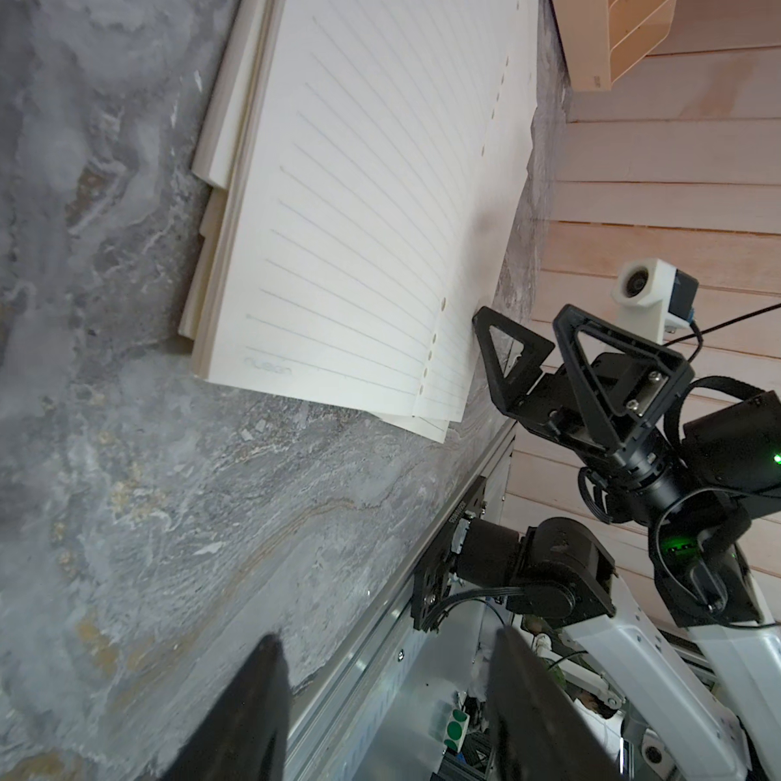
How far does the notebook at pixel (347, 272) sit from the gripper fingertips?
A) 12.0 cm
B) 7.8 cm
=> A
